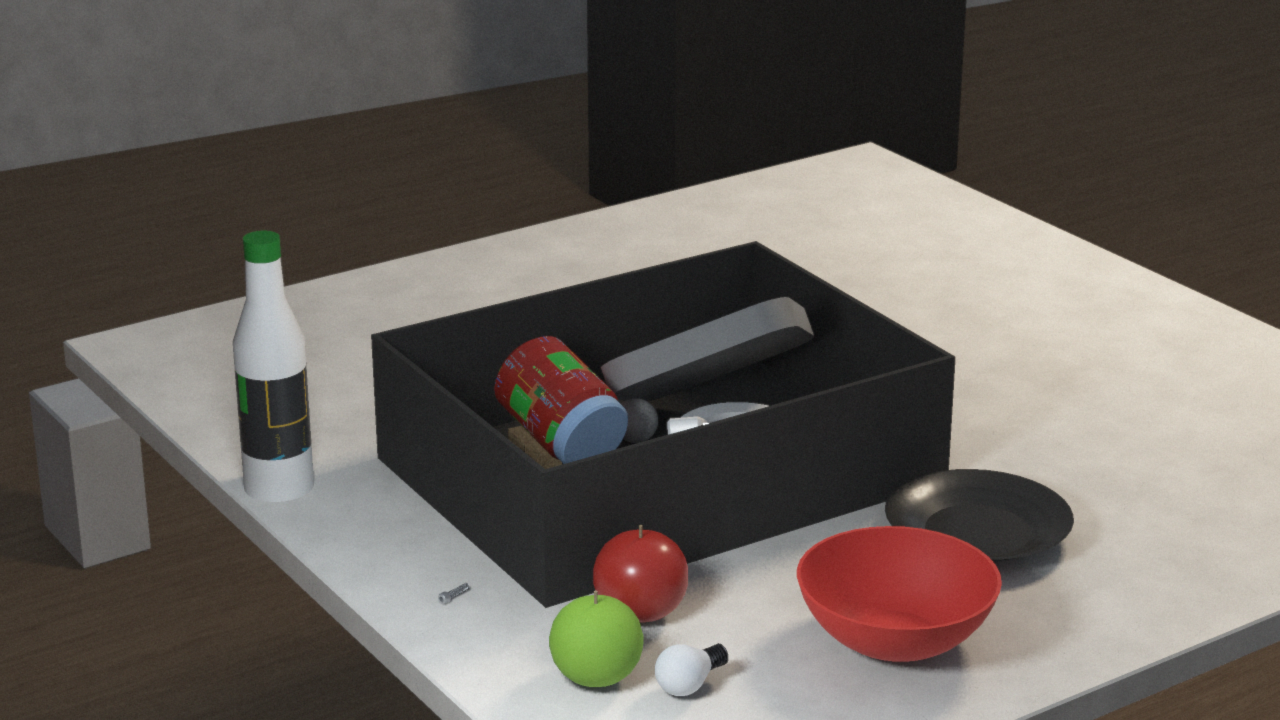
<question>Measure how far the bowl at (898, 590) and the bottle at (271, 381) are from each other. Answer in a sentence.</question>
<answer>Measured in 3D, the distance from the bowl at (898, 590) to the bottle at (271, 381) is 0.55 m.</answer>
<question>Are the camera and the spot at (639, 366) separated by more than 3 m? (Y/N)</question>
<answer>N</answer>
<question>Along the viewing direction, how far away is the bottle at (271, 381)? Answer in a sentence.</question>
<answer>The bottle at (271, 381) sits 2.04 m from the camera.</answer>
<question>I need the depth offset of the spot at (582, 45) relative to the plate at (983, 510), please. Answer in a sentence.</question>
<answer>The depth of the spot at (582, 45) minus the depth of the plate at (983, 510) comes out to 3.14 m.</answer>
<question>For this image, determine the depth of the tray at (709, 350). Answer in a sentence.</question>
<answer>The tray at (709, 350) appears at a camera distance of 2.08 m.</answer>
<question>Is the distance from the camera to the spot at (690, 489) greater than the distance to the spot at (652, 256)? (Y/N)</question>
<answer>N</answer>
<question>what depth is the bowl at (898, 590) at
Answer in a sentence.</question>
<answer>From the viewpoint of this photo, the bowl at (898, 590) is 1.93 m away.</answer>
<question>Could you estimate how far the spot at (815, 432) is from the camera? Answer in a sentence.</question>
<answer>Seen from the camera, the spot at (815, 432) lies at a depth of 2.01 m.</answer>
